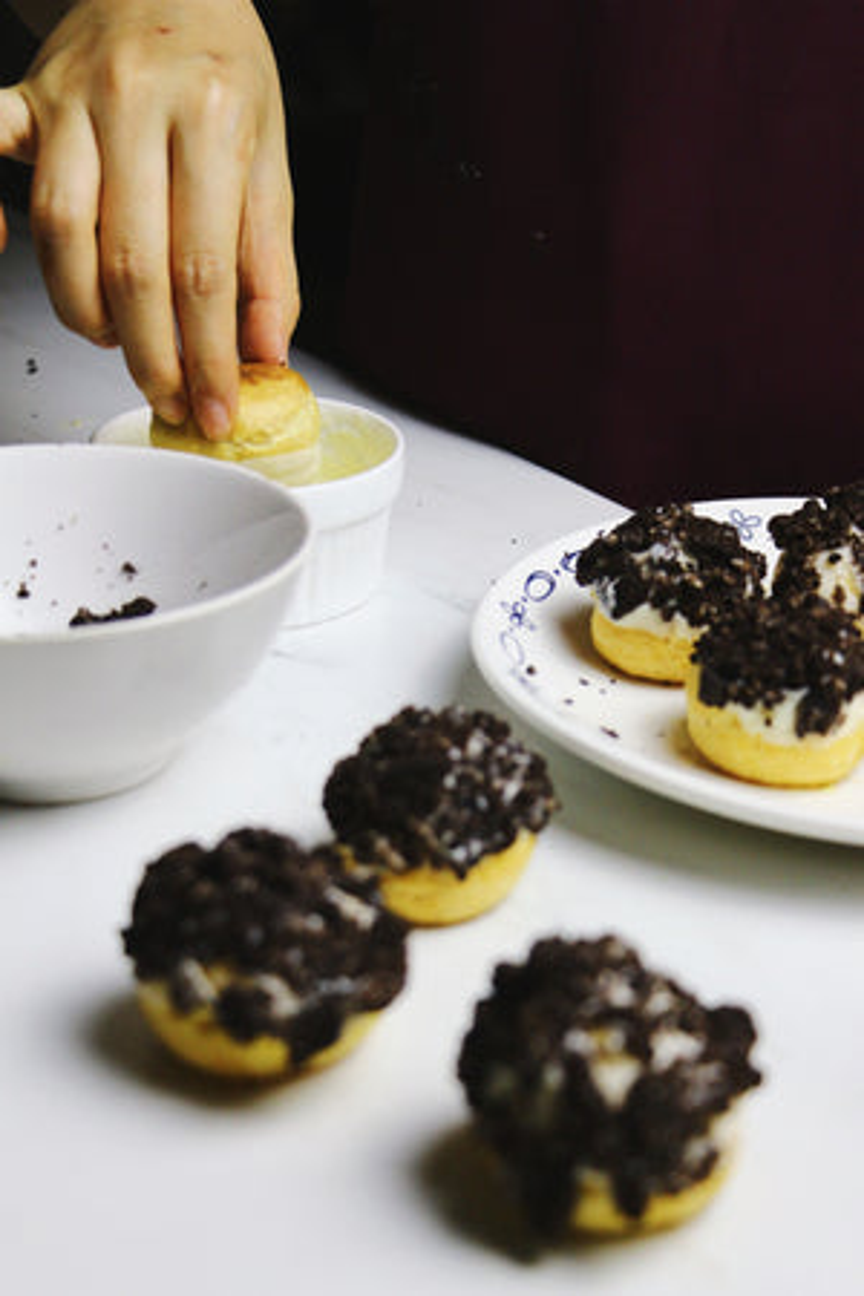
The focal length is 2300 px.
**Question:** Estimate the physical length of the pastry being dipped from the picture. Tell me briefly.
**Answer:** Probably 44mm.

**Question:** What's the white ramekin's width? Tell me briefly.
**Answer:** roughly 76mm

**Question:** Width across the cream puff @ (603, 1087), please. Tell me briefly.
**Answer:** I'd estimate 54mm.

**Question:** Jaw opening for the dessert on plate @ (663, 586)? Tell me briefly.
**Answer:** Around 45mm, I'd say.

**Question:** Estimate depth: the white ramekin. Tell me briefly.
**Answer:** Maybe 596mm.

